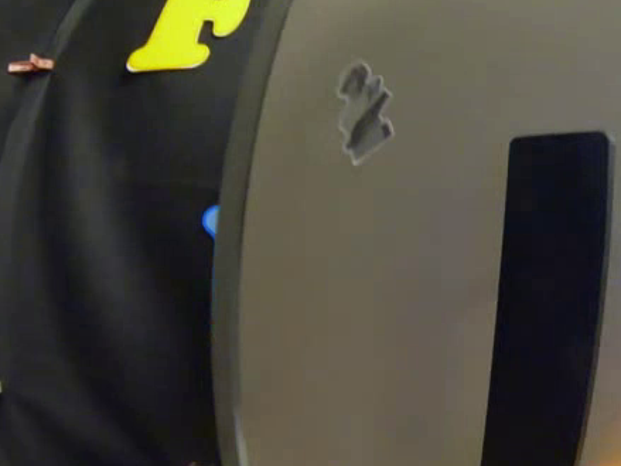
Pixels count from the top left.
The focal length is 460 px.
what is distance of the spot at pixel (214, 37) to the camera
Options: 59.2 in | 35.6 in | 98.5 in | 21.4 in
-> 35.6 in
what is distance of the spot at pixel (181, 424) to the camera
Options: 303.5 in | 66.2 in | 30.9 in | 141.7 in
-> 30.9 in
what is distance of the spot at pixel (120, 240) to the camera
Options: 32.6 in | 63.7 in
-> 32.6 in
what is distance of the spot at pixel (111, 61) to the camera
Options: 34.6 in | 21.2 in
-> 34.6 in
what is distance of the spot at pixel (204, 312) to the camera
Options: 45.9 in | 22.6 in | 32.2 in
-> 32.2 in
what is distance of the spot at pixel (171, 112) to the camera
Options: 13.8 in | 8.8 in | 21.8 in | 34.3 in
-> 34.3 in
